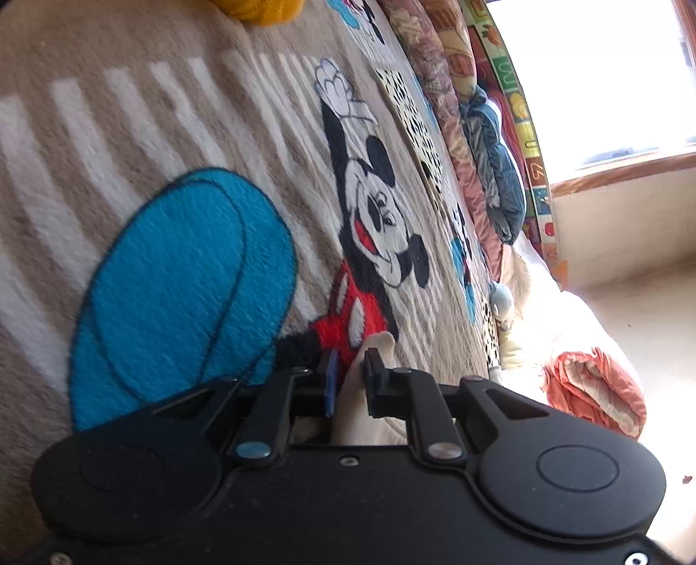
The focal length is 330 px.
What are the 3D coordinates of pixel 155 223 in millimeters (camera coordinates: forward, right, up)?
(96, -67, 20)

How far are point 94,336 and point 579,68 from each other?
1.853 metres

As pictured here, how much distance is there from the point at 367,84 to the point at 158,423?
0.428 metres

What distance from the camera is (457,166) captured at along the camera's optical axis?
1.023m

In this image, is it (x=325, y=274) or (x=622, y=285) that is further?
(x=622, y=285)

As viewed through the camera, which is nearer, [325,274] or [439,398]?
[439,398]

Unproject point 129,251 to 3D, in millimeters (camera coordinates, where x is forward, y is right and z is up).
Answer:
(86, -70, 9)

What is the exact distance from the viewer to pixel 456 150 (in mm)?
997

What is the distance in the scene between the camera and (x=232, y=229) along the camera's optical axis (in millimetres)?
129

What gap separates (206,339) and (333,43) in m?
0.351

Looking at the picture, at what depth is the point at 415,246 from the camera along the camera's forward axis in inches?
13.91

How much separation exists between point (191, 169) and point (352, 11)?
21.63 inches

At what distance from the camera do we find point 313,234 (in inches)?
7.22

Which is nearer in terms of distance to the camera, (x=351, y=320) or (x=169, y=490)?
(x=169, y=490)

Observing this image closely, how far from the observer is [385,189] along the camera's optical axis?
314 mm

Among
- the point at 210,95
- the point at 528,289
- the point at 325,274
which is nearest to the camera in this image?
the point at 210,95

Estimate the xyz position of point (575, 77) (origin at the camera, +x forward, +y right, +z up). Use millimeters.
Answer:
(1059, 1107, 999)

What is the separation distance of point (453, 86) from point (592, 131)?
962 mm

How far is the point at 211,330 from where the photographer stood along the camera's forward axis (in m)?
0.110

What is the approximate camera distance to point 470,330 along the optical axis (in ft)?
1.888

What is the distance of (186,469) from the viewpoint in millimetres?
49

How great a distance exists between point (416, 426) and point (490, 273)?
125.6cm

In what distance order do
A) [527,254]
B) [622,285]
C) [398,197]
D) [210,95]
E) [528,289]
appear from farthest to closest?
[622,285] → [527,254] → [528,289] → [398,197] → [210,95]
